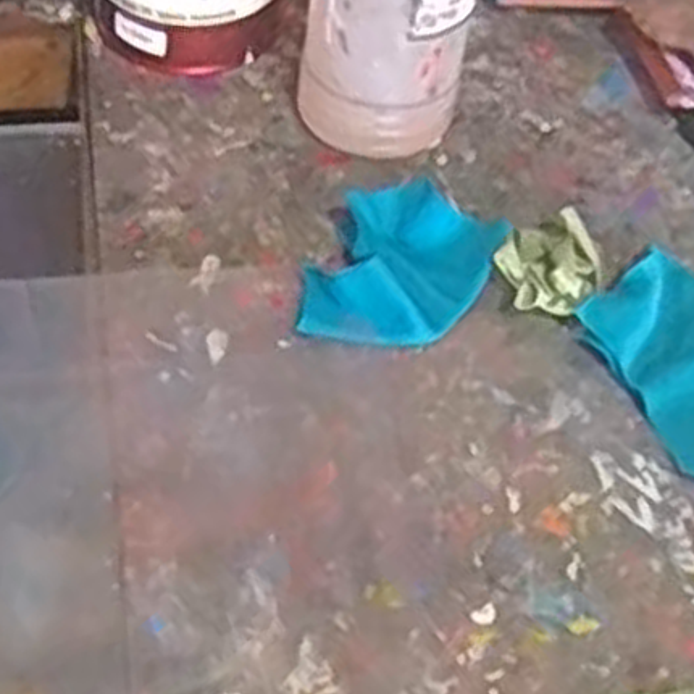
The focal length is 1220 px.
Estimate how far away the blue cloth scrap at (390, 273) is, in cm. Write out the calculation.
Opposite edges: (429, 179), (338, 343)
Physical size ~ 8.8 cm
Size in pixels = sqrt((429 - 338)**2 + (343 - 179)**2) = 188 px
Distance = focal length * physical size / size in pixels = 1220 * 8.8 / 188 = 57.1 cm
